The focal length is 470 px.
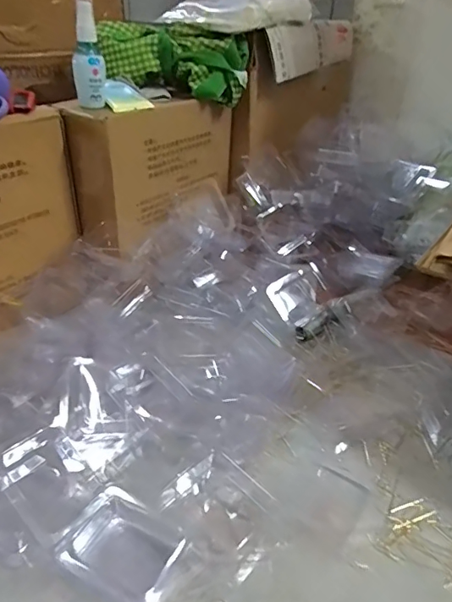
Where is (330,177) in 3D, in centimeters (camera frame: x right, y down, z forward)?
(17.7, -20.9, 80.4)

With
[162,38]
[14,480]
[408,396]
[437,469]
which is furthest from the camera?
[162,38]

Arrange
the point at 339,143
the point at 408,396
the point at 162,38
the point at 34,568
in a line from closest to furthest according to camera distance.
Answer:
the point at 34,568, the point at 408,396, the point at 162,38, the point at 339,143

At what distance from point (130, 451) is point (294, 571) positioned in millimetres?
191

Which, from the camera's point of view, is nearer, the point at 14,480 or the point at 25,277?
the point at 14,480

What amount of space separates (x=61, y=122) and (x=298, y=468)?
19.70 inches

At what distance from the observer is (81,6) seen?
0.56 meters

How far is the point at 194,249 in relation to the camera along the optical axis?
66.0 centimetres

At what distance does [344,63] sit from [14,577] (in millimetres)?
947

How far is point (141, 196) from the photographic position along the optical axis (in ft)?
2.20

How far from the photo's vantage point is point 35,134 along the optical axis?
1.898 ft

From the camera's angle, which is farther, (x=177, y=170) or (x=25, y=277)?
(x=177, y=170)

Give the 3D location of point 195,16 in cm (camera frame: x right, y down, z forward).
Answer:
(-4.4, -40.6, 67.6)

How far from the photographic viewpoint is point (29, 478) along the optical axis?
0.44 metres

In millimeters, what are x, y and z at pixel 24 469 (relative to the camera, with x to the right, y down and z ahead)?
(-187, 157, 441)

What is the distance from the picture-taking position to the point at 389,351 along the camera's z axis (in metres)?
0.64

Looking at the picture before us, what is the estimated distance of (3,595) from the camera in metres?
0.36

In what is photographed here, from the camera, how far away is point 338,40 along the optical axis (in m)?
0.87

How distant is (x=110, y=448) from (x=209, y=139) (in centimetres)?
50.2

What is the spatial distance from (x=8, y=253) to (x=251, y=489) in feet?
1.33

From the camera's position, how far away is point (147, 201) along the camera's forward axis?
68.4 cm

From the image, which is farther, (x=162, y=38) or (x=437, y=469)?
(x=162, y=38)

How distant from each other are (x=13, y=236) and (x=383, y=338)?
1.654 ft
